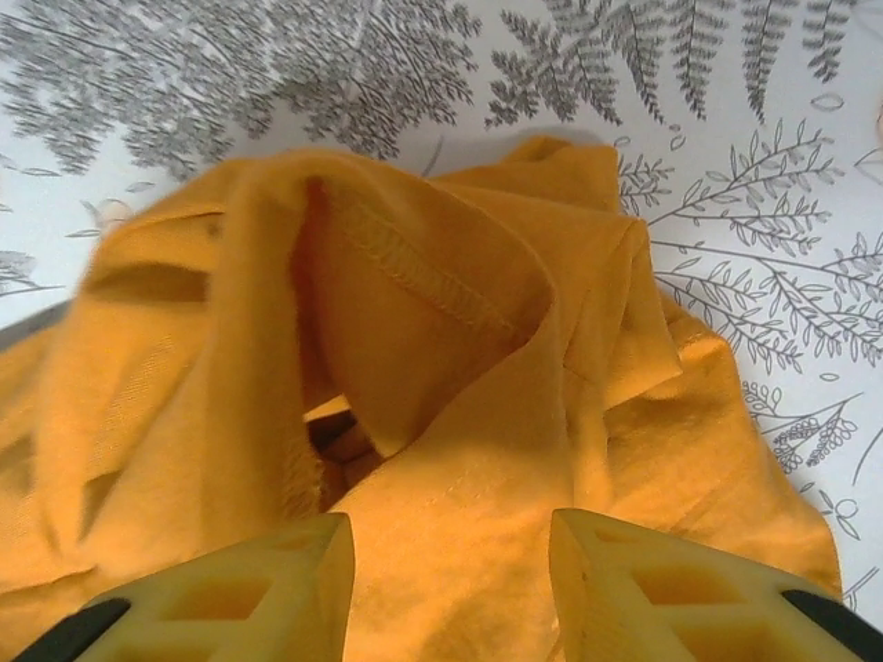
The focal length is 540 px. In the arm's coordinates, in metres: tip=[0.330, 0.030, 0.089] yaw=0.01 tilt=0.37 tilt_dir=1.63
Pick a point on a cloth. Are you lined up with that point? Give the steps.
Cloth: at (486, 317)
Where the gripper would land: (453, 491)
Offset right in the image: about 0.008 m
Offset up in the image: about 0.037 m
Image right, in the arm's axes = (cos(yaw), sin(yaw)) = (cos(0.01), sin(0.01)) = (1.000, 0.010)
Image up, in the arm's axes = (-sin(yaw), cos(yaw)) = (-0.010, 1.000)
Move = offset right * image right + offset up * image up = 0.008 * (1.000, 0.010) + 0.037 * (-0.010, 1.000) = (0.008, 0.037) m
Goal = tip + move = (0.330, 0.030) + (0.008, 0.037) = (0.338, 0.067) m
Length of the move = sqrt(0.008^2 + 0.037^2) = 0.038 m
Lined up (within 0.02 m)? 0.038 >= 0.02, so no
